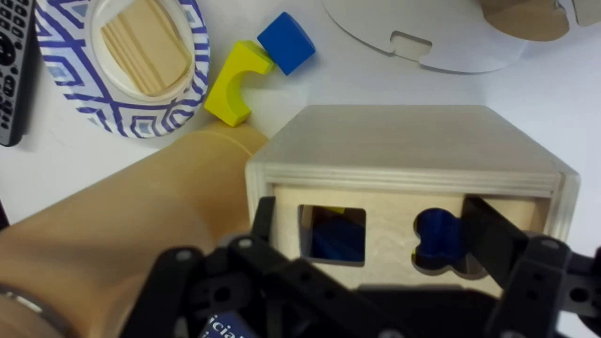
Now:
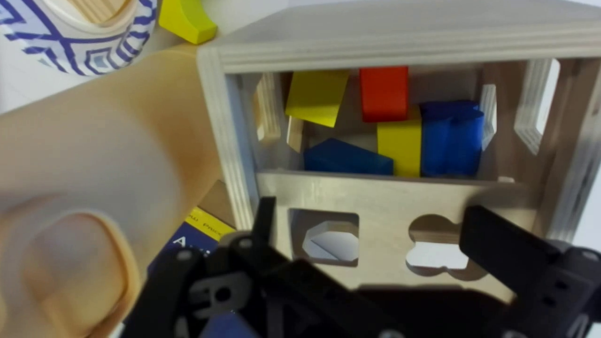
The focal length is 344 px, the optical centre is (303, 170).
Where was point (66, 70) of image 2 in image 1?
[112, 130]
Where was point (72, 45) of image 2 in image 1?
[120, 109]
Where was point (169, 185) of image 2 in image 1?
hidden
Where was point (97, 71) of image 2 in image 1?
[140, 135]
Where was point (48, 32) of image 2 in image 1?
[101, 95]
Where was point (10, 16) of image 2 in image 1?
[72, 79]
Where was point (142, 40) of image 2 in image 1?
[186, 117]
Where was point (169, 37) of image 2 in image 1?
[210, 116]
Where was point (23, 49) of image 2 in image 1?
[77, 108]
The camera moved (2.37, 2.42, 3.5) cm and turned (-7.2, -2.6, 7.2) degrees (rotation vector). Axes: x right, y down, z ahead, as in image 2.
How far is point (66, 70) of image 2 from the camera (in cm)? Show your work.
Match in image 1: (112, 130)
Lens distortion: small
Without the rotation = (112, 130) rotated by (7.2, 2.6, -7.2) degrees = (123, 110)
Parallax in x = 123 - 66 = 57 px
Pixels from centre = 123 - 303 = -180 px
Depth = (focal length · move right - pixels from centre · move ahead) / parallax = (344 · 2.37 - (-180) · 3.5) / 57 = (815.28 - (-630)) / 57 = 1445.28 / 57 = 25.4 cm
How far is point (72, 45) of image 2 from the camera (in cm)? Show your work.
Match in image 1: (120, 109)
Lens distortion: small
Without the rotation = (120, 109) rotated by (7.2, 2.6, -7.2) degrees = (126, 88)
Parallax in x = 126 - 72 = 54 px
Pixels from centre = 126 - 303 = -177 px
Depth = (focal length · move right - pixels from centre · move ahead) / parallax = (344 · 2.37 - (-177) · 3.5) / 54 = (815.28 - (-619.5)) / 54 = 1434.78 / 54 = 26.6 cm
